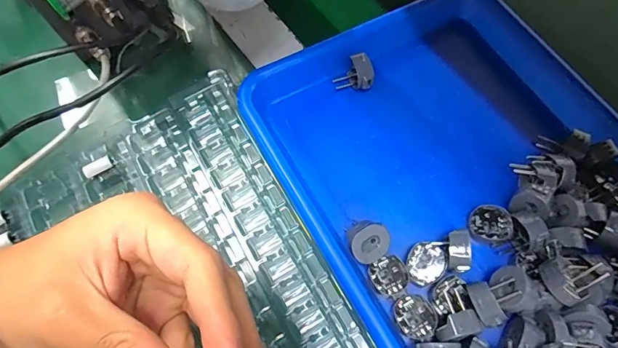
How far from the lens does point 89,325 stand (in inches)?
5.81

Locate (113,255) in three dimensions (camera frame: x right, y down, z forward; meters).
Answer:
(-0.075, 0.032, 0.161)

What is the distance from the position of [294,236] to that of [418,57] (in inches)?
7.56

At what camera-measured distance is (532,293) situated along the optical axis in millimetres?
251

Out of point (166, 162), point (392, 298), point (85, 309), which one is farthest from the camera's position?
point (166, 162)

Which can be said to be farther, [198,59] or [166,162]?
[198,59]

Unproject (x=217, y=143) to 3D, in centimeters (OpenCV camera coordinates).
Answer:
(-7.2, -2.3, 32.4)

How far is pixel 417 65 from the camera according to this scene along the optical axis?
0.359m

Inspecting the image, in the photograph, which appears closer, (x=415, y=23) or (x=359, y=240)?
(x=359, y=240)

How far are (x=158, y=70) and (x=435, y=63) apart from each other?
0.800 feet

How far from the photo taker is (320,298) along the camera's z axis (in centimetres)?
27.9

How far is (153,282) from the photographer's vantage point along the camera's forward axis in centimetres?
18.6

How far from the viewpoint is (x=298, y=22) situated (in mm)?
429

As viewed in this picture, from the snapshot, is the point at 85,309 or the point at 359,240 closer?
the point at 85,309

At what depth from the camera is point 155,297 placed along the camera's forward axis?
18.6 cm

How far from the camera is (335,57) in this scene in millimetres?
342

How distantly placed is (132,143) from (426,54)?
0.256 meters

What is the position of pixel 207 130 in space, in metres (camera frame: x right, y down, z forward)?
(-0.080, -0.034, 0.327)

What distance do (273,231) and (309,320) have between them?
0.065 meters

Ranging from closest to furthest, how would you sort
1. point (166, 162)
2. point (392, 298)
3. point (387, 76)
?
point (392, 298), point (166, 162), point (387, 76)

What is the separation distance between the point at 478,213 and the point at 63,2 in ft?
0.984

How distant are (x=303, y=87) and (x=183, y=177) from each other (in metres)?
0.120

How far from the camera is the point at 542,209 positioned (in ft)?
0.921
